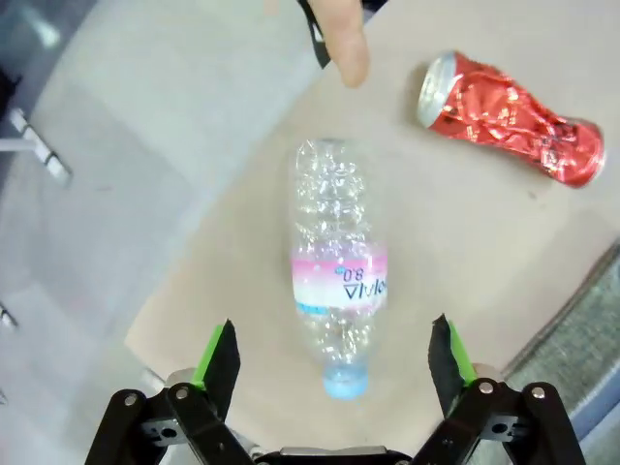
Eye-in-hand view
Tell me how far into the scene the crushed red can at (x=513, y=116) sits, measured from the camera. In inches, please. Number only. 6.8
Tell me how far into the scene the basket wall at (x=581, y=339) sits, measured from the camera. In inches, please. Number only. 8.2
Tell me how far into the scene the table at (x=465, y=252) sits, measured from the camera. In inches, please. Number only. 9.3
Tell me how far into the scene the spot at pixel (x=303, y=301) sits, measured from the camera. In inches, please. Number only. 8.1
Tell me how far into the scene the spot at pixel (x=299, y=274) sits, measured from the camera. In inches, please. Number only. 8.0
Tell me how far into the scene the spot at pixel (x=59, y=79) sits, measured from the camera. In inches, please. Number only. 41.4
